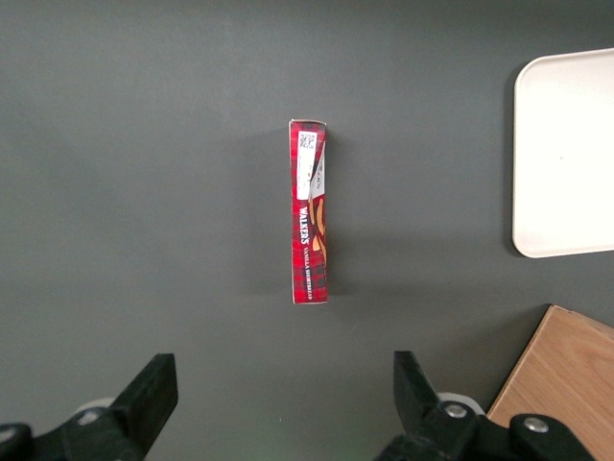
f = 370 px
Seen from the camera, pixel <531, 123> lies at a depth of 49 centimetres.
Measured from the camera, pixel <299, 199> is 41 centimetres away.
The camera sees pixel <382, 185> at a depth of 51 centimetres.
